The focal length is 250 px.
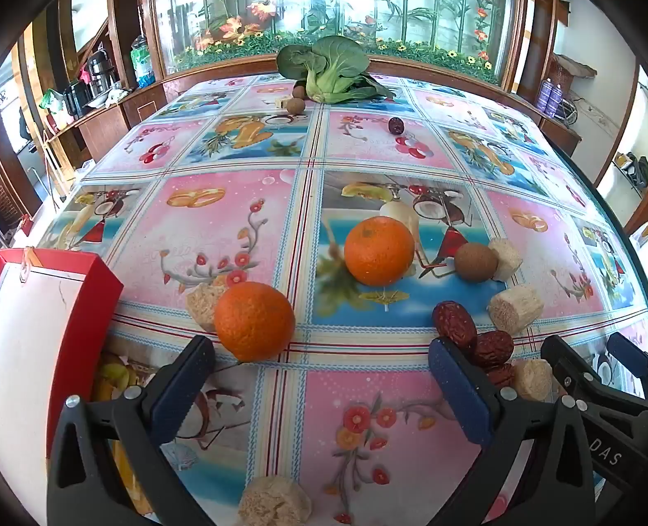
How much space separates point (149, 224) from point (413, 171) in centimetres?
21.2

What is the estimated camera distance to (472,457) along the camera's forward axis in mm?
72

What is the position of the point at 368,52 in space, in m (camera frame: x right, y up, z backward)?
(0.198, 0.923, -0.812)

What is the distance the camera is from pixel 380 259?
10.9 centimetres

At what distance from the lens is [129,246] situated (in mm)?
140

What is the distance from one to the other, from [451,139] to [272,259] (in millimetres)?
251

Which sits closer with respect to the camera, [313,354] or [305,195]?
[313,354]

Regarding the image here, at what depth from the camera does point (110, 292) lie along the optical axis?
9.9cm

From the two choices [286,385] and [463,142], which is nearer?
[286,385]

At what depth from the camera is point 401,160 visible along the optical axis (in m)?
0.200

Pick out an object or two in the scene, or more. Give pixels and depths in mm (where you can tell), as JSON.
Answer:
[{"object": "red-rimmed box", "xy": [82, 309]}, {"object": "brown round fruit", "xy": [475, 262], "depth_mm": 118}]

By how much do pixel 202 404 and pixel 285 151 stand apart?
0.199 meters

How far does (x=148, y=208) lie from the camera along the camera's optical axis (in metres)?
0.164

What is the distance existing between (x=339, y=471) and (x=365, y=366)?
48 millimetres

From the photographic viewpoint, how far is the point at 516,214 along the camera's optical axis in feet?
0.551

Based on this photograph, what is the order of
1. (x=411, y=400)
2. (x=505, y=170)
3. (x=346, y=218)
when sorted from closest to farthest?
(x=411, y=400)
(x=346, y=218)
(x=505, y=170)

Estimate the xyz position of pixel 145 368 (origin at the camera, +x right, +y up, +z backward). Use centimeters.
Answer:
(-8.8, -5.2, -9.4)

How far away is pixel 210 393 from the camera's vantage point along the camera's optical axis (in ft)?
0.300
